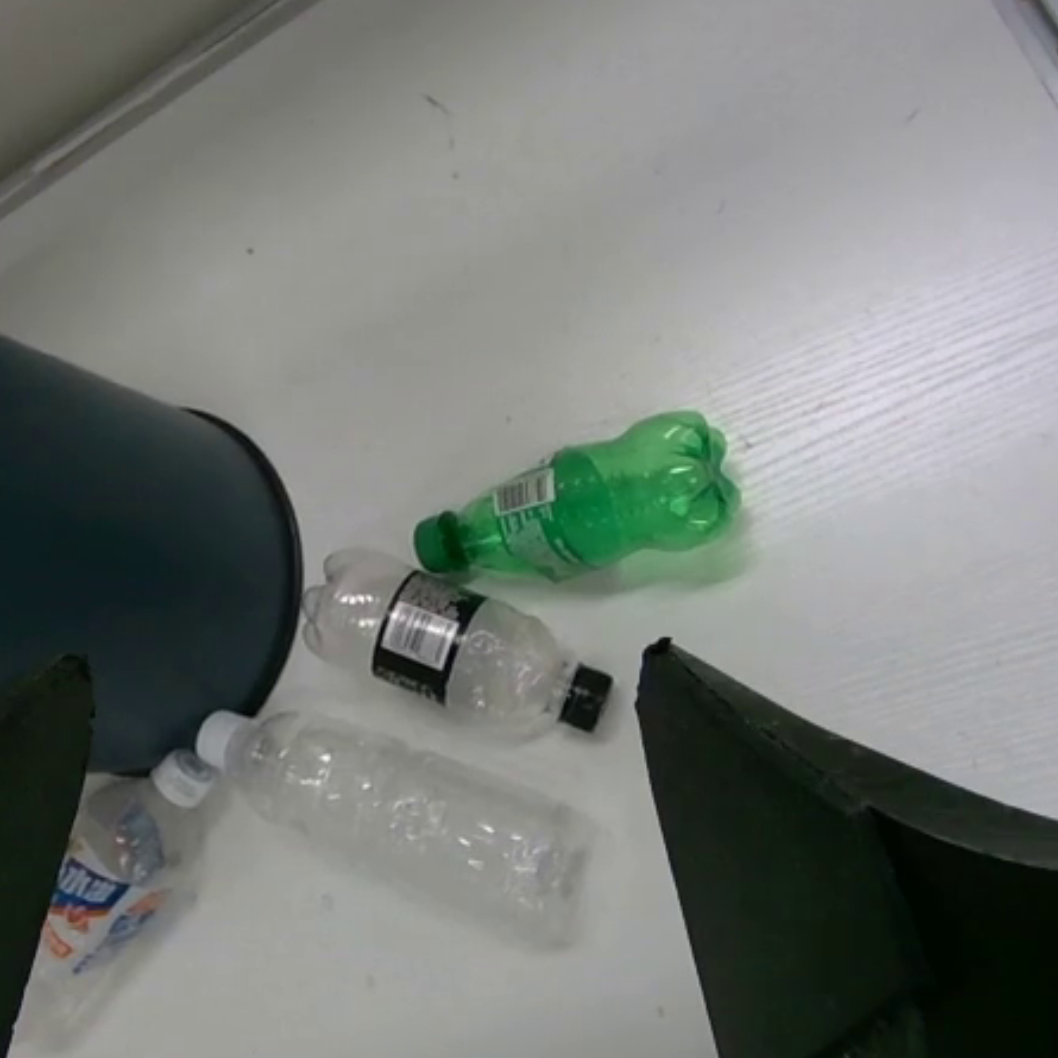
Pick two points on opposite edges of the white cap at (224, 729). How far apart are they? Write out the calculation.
Physical size ≈ 3.1 cm
Endpoints: (204, 760), (236, 713)
Apparent size = √((236 - 204)² + (760 - 713)²) = 57 px
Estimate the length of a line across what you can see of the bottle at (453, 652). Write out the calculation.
Physical size ≈ 5.5 cm
Endpoints: (434, 700), (478, 595)
Apparent size = √((478 - 434)² + (700 - 595)²) = 114 px
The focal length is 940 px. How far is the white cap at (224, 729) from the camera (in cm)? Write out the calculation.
Depth = focal length × physical size / apparent size = 940 × 3.1 / 57 = 51.1 cm
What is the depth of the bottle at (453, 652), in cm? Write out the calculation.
Depth = focal length × physical size / apparent size = 940 × 5.5 / 114 = 45.4 cm
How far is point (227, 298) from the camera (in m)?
0.603
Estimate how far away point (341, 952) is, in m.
0.501
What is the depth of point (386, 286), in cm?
55.3
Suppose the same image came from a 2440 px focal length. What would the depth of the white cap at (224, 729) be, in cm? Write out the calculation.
Depth = focal length × physical size / apparent size = 2440 × 3.1 / 57 = 132.7 cm
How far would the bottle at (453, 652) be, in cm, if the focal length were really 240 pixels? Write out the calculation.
Depth = focal length × physical size / apparent size = 240 × 5.5 / 114 = 11.6 cm
